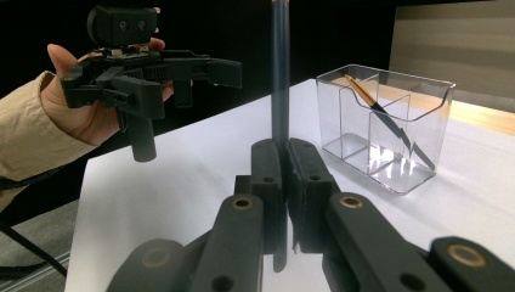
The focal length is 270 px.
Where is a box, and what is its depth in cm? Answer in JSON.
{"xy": [383, 136], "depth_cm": 25.3}
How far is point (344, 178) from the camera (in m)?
0.303
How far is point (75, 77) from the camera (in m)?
0.180
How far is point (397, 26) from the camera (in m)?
1.439
